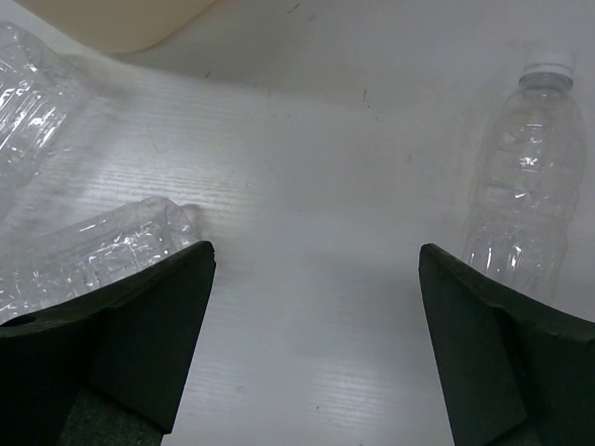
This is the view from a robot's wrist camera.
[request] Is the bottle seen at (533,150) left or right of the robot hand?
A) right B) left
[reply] A) right
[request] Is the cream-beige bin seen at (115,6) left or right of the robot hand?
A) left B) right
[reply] A) left
